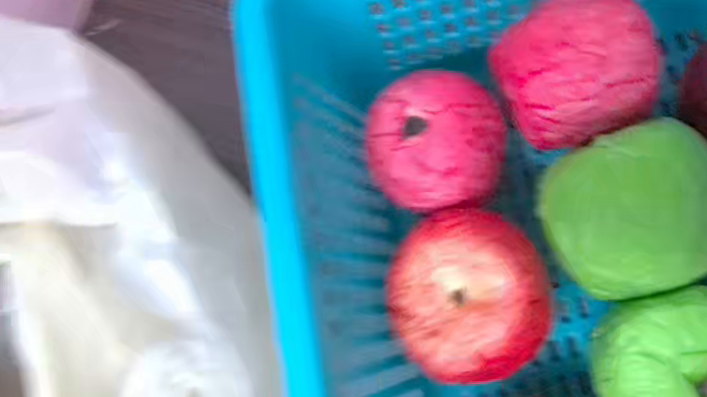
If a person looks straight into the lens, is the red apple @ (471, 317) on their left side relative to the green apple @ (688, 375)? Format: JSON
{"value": "no"}
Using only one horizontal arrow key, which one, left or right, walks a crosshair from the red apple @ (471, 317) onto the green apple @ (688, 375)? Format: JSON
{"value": "right"}
